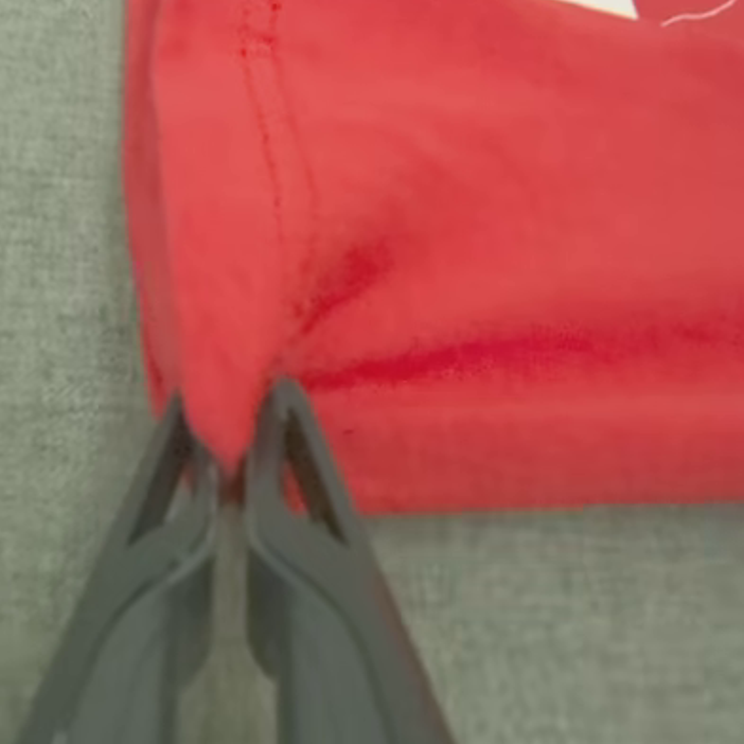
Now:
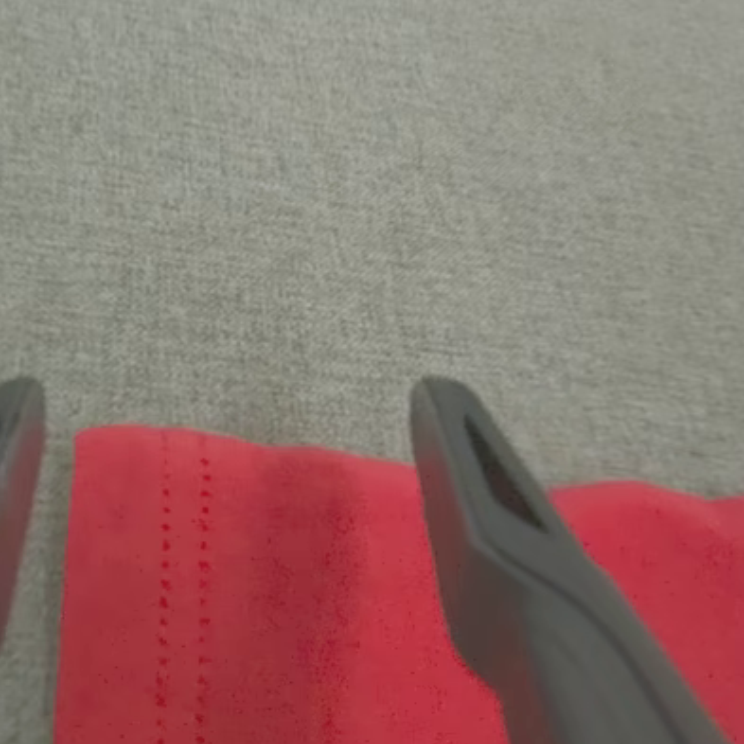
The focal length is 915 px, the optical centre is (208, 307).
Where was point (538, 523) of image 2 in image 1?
on the gripper
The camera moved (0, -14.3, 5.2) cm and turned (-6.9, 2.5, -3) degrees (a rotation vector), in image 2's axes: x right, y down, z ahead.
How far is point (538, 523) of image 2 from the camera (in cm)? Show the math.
Match in image 1: it moves with the camera, so can't triangulate
Depth by eye ≈ 8.0 cm
